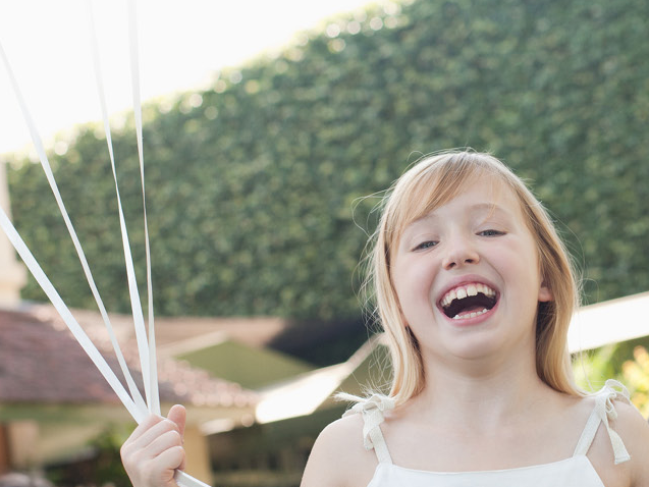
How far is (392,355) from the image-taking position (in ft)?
6.21

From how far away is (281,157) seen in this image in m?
15.3

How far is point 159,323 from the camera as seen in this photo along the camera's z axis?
13.8 meters

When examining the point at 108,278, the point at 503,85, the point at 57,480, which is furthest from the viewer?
the point at 108,278

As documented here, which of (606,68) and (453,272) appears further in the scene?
(606,68)

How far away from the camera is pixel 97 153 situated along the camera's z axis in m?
16.6

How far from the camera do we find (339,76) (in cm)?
1489

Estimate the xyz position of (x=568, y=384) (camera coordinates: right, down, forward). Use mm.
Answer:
(345, 200, 1799)

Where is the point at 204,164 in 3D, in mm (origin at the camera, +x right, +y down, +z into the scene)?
(-1460, -962, 15934)

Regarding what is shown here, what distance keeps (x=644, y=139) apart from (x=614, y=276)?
4.66ft

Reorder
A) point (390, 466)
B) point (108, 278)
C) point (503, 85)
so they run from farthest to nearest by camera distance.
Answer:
1. point (108, 278)
2. point (503, 85)
3. point (390, 466)

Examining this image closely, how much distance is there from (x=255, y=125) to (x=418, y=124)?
226 cm

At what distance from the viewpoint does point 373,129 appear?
14.7m

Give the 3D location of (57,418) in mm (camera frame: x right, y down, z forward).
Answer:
(-2003, 1319, 9828)

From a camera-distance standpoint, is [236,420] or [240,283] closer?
[236,420]

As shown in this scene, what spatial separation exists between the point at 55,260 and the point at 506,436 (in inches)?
636

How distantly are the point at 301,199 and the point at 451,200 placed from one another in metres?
13.4

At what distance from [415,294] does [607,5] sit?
1209 centimetres

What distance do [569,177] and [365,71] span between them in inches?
112

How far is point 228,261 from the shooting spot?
51.5 feet

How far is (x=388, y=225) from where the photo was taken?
71.8 inches

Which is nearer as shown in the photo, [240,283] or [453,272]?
[453,272]

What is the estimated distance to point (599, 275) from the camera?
13.0 m
